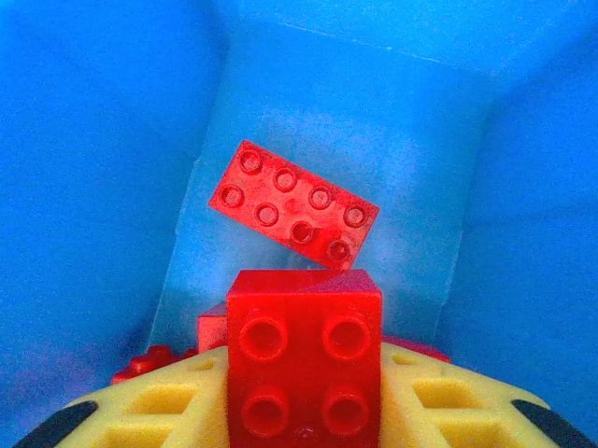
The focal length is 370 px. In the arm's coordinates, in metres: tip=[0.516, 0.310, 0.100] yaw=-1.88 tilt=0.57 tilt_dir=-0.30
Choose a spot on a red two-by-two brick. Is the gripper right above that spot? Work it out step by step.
Red two-by-two brick: at (304, 359)
Going straight down, the gripper lands at: (304, 362)
Offset right in the picture ≈ -0.001 m
Offset up in the picture ≈ 0.005 m
Picture right, in the arm's axes = (cos(yaw), sin(yaw)) = (cos(-1.88), sin(-1.88)) = (-0.304, -0.953)
Picture up, in the arm's axes = (-sin(yaw), cos(yaw)) = (0.953, -0.304)
Move = offset right × picture right + offset up × picture up = -0.001 × (-0.304, -0.953) + 0.005 × (0.953, -0.304) = (0.005, -0.001) m
Goal = tip + move = (0.516, 0.310) + (0.005, -0.001) = (0.521, 0.309) m
Distance to move = √(0.005² + (-0.001)²) = 0.005 m
Lined up (within 0.02 m)? 0.005 < 0.02, so yes
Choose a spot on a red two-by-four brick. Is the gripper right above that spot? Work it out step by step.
Red two-by-four brick: at (294, 217)
Going straight down, the gripper lands at: (304, 362)
Offset right in the picture ≈ -0.003 m
Offset up in the picture ≈ 0.045 m
Picture right, in the arm's axes = (cos(yaw), sin(yaw)) = (cos(-1.88), sin(-1.88)) = (-0.304, -0.953)
Picture up, in the arm's axes = (-sin(yaw), cos(yaw)) = (0.953, -0.304)
Move = offset right × picture right + offset up × picture up = -0.003 × (-0.304, -0.953) + 0.045 × (0.953, -0.304) = (0.044, -0.011) m
Goal = tip + move = (0.516, 0.310) + (0.044, -0.011) = (0.560, 0.299) m
Distance to move = √(0.044² + (-0.011)²) = 0.045 m
Lined up (within 0.02 m)? 0.045 ≥ 0.02, so no
